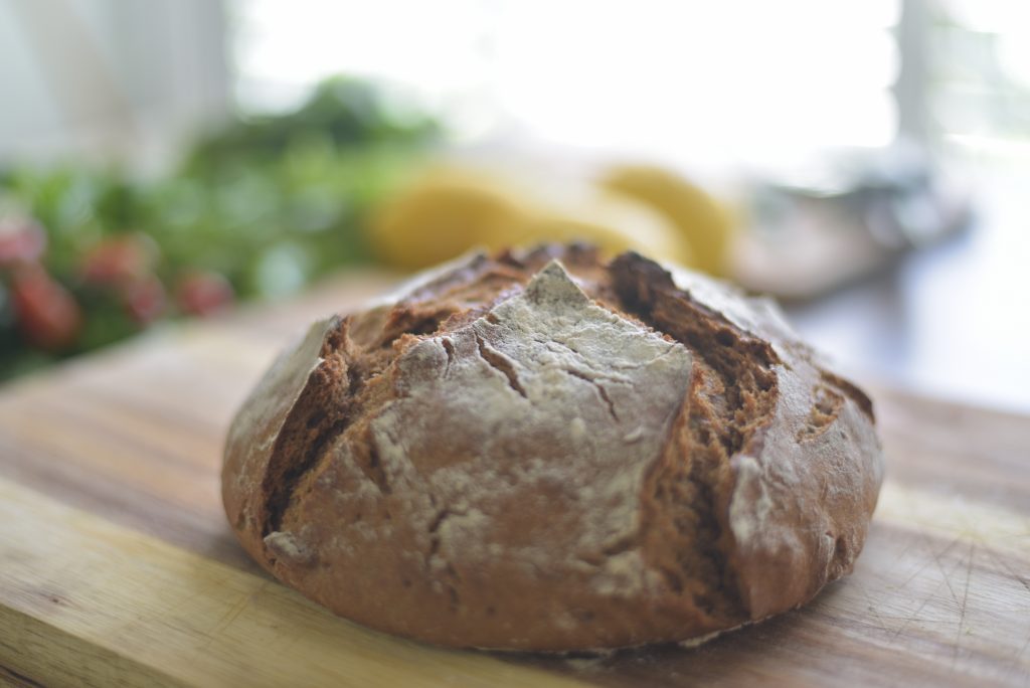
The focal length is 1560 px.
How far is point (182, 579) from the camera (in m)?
0.526
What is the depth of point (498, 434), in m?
0.481
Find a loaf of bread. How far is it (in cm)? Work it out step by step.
Pixel: (552, 457)
Endpoints: (227, 462), (882, 462)
Size in pixels = 882 - 227 = 655 px
True size ≈ 20.5 cm
Depth = focal length × true size / size in pixels = 1560 × 20.5 / 655 = 48.8 cm
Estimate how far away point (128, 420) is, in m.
0.646
